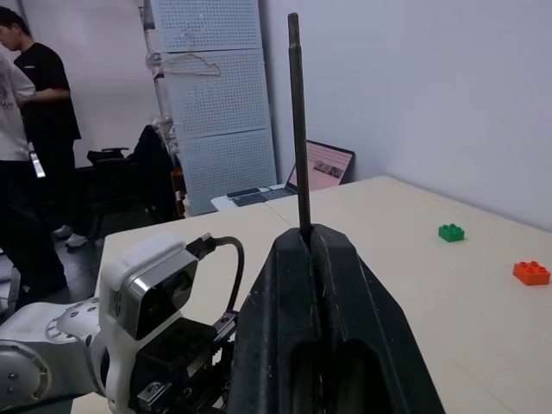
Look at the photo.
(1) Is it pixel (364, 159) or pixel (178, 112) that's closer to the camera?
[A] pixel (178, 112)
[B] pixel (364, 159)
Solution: B
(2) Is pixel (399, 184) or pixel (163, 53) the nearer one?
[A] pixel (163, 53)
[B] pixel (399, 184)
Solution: B
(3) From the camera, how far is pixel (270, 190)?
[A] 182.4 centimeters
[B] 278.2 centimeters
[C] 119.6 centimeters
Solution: C
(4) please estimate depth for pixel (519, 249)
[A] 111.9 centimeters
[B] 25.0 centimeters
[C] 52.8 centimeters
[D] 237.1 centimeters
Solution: C
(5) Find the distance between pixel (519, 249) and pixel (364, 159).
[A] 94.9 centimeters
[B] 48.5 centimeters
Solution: B
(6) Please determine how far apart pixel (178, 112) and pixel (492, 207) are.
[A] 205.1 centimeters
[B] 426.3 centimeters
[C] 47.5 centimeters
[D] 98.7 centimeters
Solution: D
